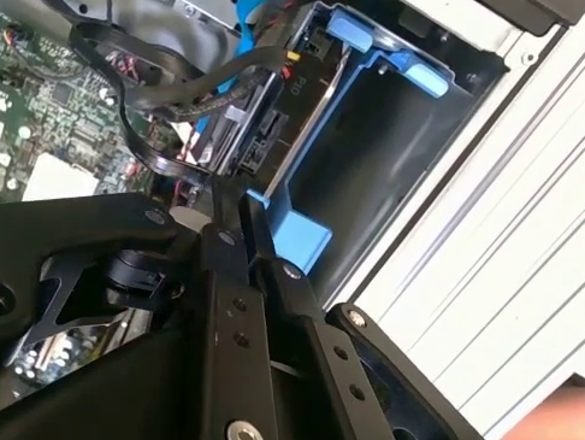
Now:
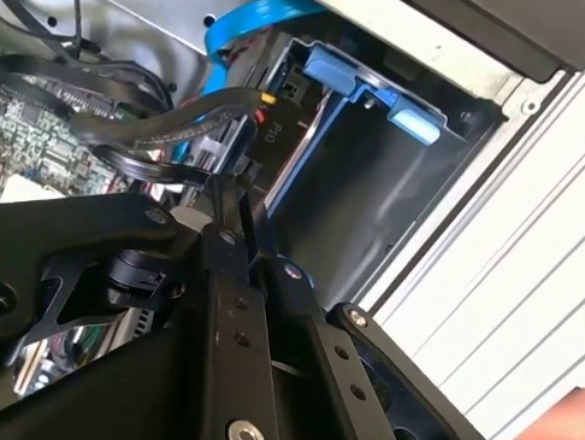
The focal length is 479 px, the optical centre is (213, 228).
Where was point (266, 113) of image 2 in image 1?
[292, 69]
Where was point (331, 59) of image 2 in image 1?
[351, 19]
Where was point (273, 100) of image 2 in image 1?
[298, 58]
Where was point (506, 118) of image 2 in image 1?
[507, 69]
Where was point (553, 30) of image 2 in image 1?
out of view
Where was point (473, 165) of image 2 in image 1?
[479, 114]
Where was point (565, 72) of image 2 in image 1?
[560, 26]
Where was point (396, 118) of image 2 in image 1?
[408, 73]
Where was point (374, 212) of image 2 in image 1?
[387, 172]
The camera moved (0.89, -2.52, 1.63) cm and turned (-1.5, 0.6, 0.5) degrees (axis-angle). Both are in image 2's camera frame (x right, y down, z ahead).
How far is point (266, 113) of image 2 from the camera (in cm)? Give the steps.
Match in image 1: (292, 69)
Lens distortion: small
Without the rotation = (292, 69) rotated by (1.5, -0.6, -0.5) degrees = (286, 55)
Shift in y = 55 - 113 = -58 px
Pixels from centre = 55 - 228 = -173 px
Depth = (focal length × move down - pixels from centre × move ahead) / shift = (479 × (-2.52) - (-173) × 1.63) / (-58) = (-1207.08 - (-281.99)) / (-58) = -925.09 / (-58) = 15.9 cm
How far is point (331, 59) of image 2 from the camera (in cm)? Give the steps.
Match in image 1: (351, 19)
Lens distortion: small
Without the rotation = (351, 19) rotated by (1.5, -0.6, -0.5) degrees = (345, 3)
Shift in y = 3 - 59 = -56 px
Pixels from centre = 3 - 228 = -225 px
Depth = (focal length × move down - pixels from centre × move ahead) / shift = (479 × (-2.52) - (-225) × 1.63) / (-56) = (-1207.08 - (-366.75)) / (-56) = -840.33 / (-56) = 15.0 cm
